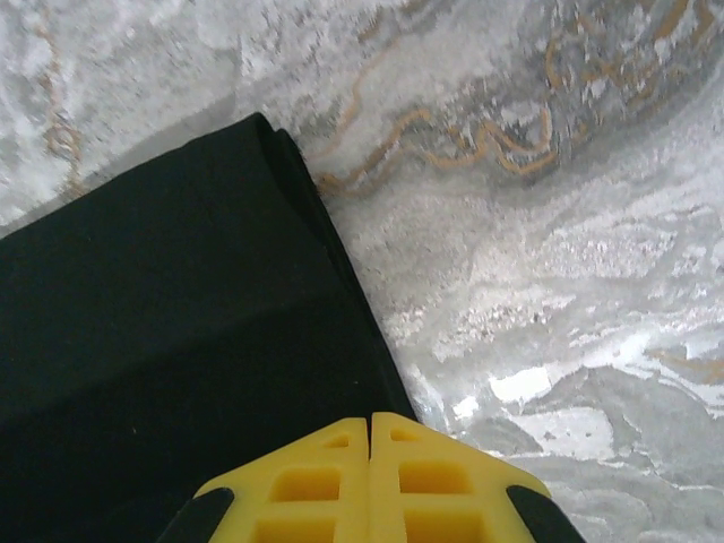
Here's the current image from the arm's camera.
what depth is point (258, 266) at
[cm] 13.2
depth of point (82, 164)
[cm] 13.4
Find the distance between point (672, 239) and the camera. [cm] 13.5
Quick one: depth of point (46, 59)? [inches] 5.1
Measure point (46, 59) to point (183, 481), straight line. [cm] 13.7
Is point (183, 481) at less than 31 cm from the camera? yep
